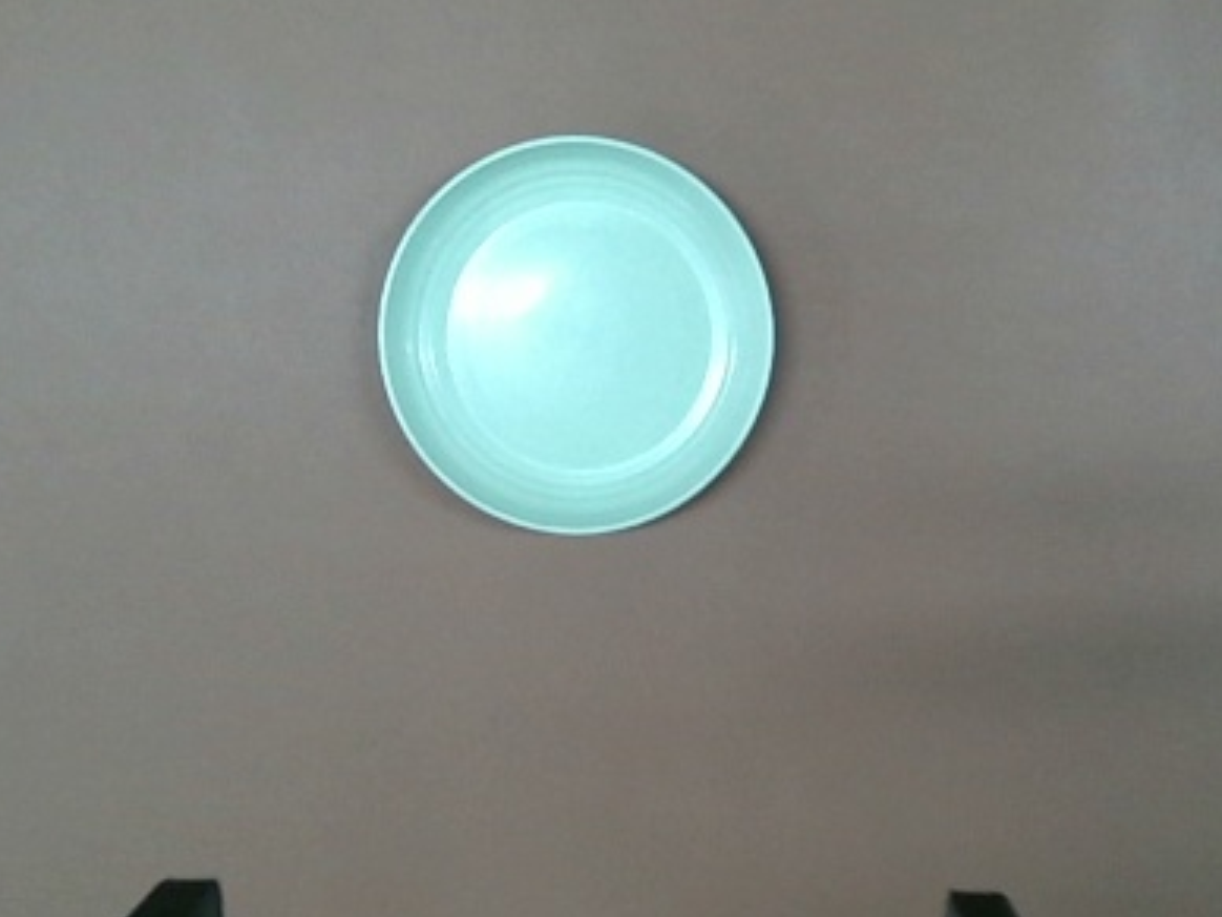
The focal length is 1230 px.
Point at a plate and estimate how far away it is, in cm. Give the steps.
Pixel: (574, 335)
Opposite edges: (436, 475), (715, 196)
Size in the image = √((715 − 436)² + (475 − 196)²) = 395 px
Physical size ≈ 20.0 cm
Distance from the camera = focal length × physical size / size in the image = 1230 × 20.0 / 395 = 62.3 cm
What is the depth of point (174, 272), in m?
0.636
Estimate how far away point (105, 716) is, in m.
0.664
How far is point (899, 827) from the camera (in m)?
0.671
